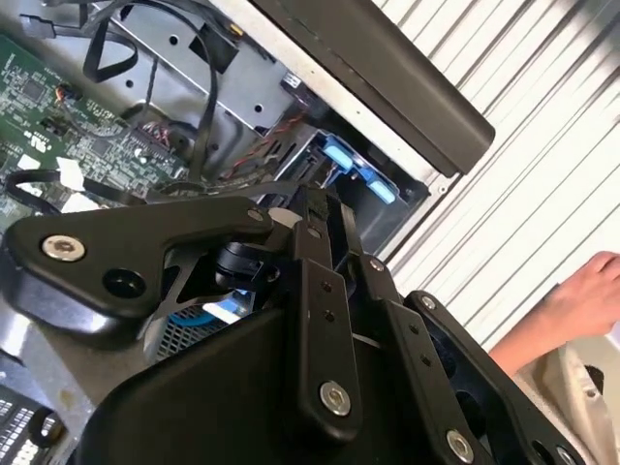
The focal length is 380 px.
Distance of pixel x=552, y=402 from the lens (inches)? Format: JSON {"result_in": 29.9}
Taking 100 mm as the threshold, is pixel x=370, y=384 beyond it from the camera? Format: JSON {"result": false}
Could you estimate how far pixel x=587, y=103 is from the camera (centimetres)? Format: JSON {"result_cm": 37.8}
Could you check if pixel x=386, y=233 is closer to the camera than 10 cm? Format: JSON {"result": false}
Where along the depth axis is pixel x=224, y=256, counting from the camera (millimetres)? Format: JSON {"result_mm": 104}
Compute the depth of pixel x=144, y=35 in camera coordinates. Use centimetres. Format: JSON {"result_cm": 21.7}
